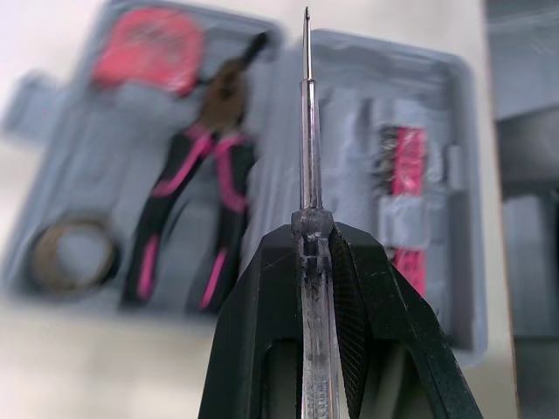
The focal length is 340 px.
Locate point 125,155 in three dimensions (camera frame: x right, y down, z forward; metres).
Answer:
(-0.088, -0.030, 0.197)

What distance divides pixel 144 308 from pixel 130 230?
0.043 meters

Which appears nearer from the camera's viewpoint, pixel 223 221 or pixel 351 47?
pixel 223 221

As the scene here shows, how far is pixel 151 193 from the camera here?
189 mm

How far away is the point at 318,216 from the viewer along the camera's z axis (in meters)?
0.097

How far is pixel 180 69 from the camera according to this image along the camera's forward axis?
21.1 cm

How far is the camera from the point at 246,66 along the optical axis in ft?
0.722

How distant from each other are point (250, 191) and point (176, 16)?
127mm

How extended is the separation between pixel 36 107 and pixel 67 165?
3.4cm

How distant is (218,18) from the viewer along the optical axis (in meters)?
0.226

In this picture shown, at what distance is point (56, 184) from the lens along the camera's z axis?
7.44 inches

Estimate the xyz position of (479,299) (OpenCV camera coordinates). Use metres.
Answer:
(0.116, 0.054, 0.198)

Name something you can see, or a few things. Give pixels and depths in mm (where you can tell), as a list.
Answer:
- slim clear-handled screwdriver [307, 131]
- pliers [188, 166]: 195 mm

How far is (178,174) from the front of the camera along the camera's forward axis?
0.194 m

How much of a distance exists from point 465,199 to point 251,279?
19.0 cm

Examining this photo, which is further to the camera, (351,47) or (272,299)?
(351,47)

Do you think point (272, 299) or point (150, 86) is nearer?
point (272, 299)

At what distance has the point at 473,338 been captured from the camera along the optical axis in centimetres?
19.2
